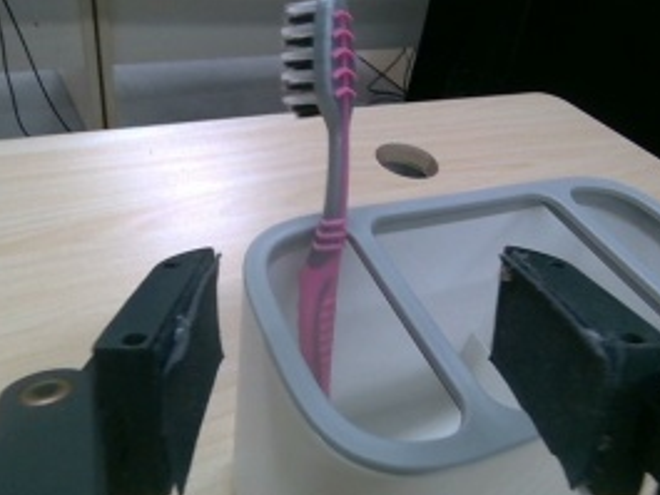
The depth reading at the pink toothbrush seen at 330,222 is fourteen centimetres.
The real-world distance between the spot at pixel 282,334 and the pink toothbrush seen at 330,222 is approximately four centimetres.
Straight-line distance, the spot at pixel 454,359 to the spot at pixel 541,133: forty-four centimetres.
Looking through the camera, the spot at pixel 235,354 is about twenty-five centimetres away.
